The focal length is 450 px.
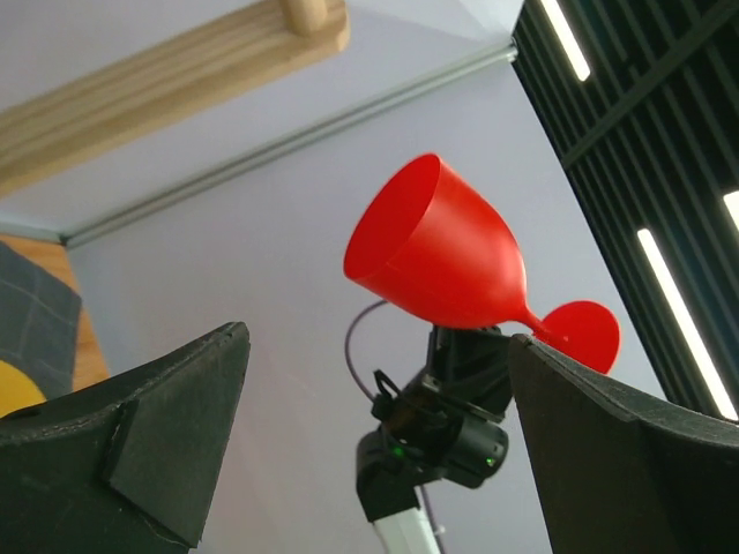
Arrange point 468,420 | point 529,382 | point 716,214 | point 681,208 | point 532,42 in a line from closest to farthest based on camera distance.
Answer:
point 529,382
point 468,420
point 716,214
point 681,208
point 532,42

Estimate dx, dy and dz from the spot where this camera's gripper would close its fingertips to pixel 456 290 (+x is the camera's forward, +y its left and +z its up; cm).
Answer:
(9.0, -4.3, 1.4)

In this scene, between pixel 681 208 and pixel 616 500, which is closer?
pixel 616 500

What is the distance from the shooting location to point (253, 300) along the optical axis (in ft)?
2.888

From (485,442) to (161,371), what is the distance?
1.379ft

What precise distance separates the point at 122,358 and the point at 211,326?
192mm

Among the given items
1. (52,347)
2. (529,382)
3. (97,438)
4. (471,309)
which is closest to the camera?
(97,438)

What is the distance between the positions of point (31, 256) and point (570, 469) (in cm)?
91.6

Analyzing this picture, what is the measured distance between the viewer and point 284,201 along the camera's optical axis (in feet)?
2.920

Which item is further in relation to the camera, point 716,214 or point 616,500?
point 716,214

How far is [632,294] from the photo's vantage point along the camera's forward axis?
10.273 ft

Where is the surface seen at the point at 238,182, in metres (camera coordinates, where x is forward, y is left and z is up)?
(0.896, 0.275, 0.196)

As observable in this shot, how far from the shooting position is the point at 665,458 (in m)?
0.067

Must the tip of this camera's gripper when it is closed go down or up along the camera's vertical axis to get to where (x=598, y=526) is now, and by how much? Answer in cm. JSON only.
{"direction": "down", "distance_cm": 2.9}

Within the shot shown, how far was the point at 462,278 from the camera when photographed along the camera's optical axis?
0.775 feet

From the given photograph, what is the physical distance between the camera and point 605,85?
8.057ft

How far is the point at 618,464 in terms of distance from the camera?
8.0 centimetres

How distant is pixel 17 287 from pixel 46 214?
0.198m

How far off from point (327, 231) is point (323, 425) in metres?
0.372

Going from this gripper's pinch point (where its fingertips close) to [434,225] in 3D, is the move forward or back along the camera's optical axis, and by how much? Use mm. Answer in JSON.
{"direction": "forward", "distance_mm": 72}

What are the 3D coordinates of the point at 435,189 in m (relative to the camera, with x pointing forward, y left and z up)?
(0.223, -0.029, 0.045)

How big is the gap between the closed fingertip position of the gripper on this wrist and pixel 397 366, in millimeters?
720

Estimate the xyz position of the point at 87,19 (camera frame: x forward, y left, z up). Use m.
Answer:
(0.453, 0.295, 0.267)

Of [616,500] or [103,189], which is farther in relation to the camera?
[103,189]

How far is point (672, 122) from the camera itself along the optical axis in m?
2.135

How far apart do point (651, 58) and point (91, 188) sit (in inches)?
92.62

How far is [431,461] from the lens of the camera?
1.526 ft
